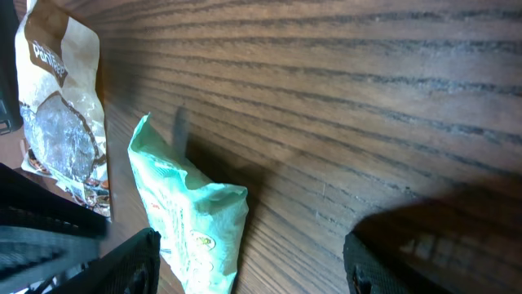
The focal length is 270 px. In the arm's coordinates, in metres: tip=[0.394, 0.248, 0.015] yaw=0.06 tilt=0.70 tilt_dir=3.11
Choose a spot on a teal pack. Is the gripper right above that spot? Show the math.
Teal pack: pixel (196, 208)
Where the gripper would land: (295, 212)
Offset right in the picture ≈ -0.031 m
Offset up in the picture ≈ 0.003 m
Picture right, in the arm's axes = (cos(yaw), sin(yaw)) = (cos(0.06), sin(0.06)) = (0.998, 0.060)
Picture up, in the arm's axes = (-sin(yaw), cos(yaw)) = (-0.060, 0.998)
Move = offset right * picture right + offset up * picture up = -0.031 * (0.998, 0.060) + 0.003 * (-0.060, 0.998) = (-0.031, 0.001) m
New position = tip + move = (0.394, 0.248) + (-0.031, 0.001) = (0.363, 0.249) m
Distance to move = sqrt((-0.031)^2 + 0.001^2) = 0.031 m
Lined up (within 0.02 m)? 0.031 >= 0.02, so no
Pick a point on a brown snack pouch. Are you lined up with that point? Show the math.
Brown snack pouch: pixel (57, 44)
Where the gripper would land: (295, 212)
Offset right in the picture ≈ -0.235 m
Offset up in the picture ≈ 0.067 m
Picture right, in the arm's axes = (cos(yaw), sin(yaw)) = (cos(0.06), sin(0.06)) = (0.998, 0.060)
Picture up, in the arm's axes = (-sin(yaw), cos(yaw)) = (-0.060, 0.998)
Move = offset right * picture right + offset up * picture up = -0.235 * (0.998, 0.060) + 0.067 * (-0.060, 0.998) = (-0.239, 0.053) m
New position = tip + move = (0.394, 0.248) + (-0.239, 0.053) = (0.155, 0.301) m
Distance to move = sqrt((-0.239)^2 + 0.053^2) = 0.245 m
Lined up (within 0.02 m)? 0.245 >= 0.02, so no
